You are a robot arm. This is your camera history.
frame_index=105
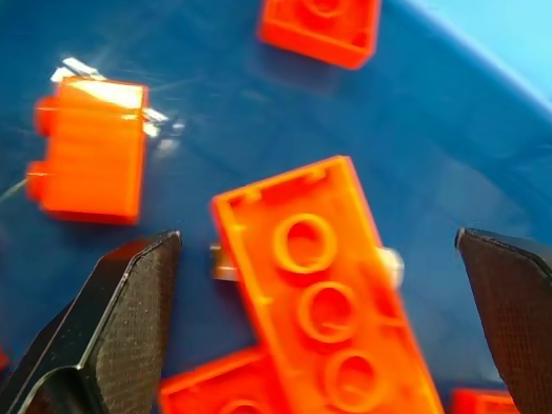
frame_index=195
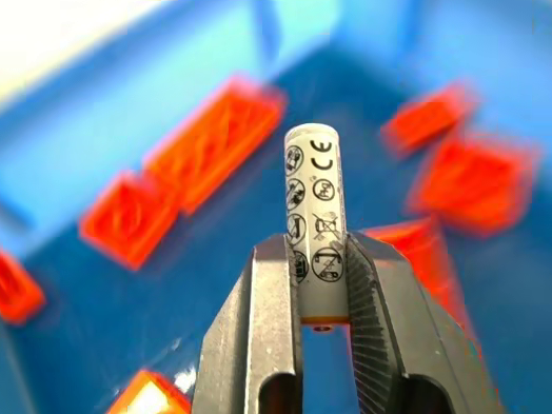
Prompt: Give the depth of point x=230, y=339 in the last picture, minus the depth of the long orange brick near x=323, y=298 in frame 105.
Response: -24 millimeters.

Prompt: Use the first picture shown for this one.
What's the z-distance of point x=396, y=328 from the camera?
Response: 89 millimeters.

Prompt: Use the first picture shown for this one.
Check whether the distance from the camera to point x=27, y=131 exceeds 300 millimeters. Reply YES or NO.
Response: NO.

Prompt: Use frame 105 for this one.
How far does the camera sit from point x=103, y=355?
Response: 59 millimeters.

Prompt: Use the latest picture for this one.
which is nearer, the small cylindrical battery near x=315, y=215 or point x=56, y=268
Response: The small cylindrical battery near x=315, y=215.

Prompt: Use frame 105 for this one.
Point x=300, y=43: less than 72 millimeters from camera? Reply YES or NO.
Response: NO.

